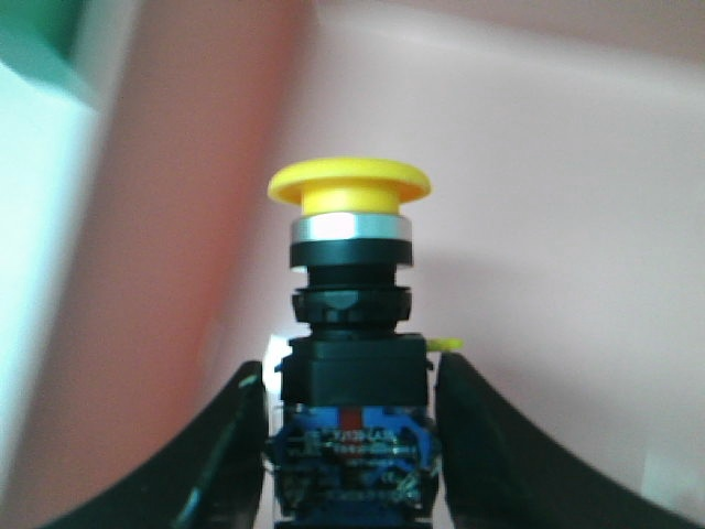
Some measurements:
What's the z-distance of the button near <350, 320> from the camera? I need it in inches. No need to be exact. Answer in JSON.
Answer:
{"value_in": 4}
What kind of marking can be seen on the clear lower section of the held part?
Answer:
It has small pale printed lettering on it, over red and blue parts.
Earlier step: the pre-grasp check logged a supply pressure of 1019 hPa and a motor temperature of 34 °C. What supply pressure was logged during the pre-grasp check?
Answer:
The supply pressure logged was 1019 hPa.
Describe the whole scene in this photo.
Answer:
Two black gripper fingers hold a push-button switch with a yellow mushroom-shaped head, a silver ring and a black body with a clear lower section. The background is blurry, with a pale pinkish surface, a reddish band running along the left and a patch of green in the top left corner.
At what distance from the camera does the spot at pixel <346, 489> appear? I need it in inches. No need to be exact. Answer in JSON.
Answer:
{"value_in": 4}
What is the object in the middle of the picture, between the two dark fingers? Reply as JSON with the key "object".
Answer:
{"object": "push-button switch"}
